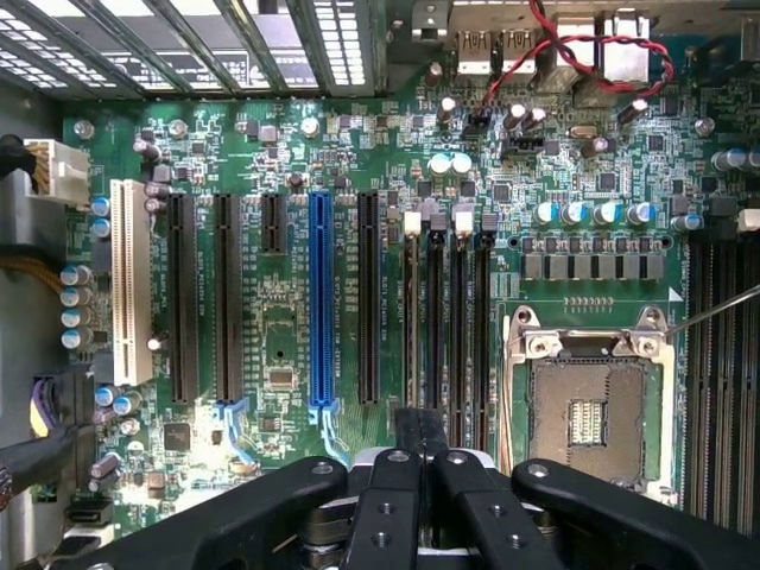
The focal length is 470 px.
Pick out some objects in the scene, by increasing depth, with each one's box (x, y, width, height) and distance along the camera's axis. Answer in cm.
- black cable: [40, 380, 19, 39], 17.7 cm
- white power connector: [24, 139, 66, 68], 18.5 cm
- green motherboard: [64, 77, 684, 459], 19.9 cm

